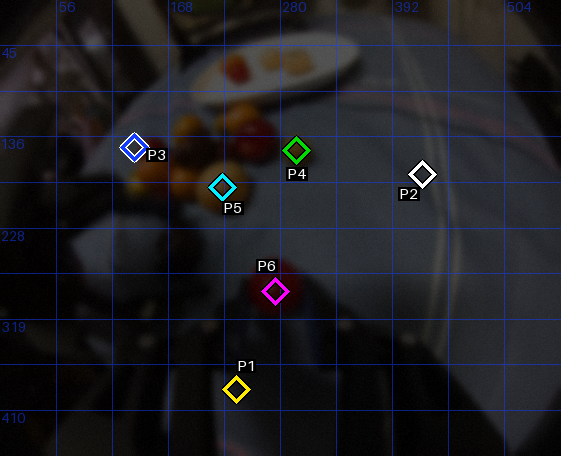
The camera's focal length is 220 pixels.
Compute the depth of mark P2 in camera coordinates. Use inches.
About 5.4 in.
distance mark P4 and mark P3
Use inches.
About 12.5 in.
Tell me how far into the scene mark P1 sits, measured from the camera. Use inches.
About 4.3 in.
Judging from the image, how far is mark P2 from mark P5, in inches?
About 6.1 in.
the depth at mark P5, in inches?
About 6.1 in.
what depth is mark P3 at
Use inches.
About 12.0 in.
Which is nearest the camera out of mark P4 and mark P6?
Mark P6.
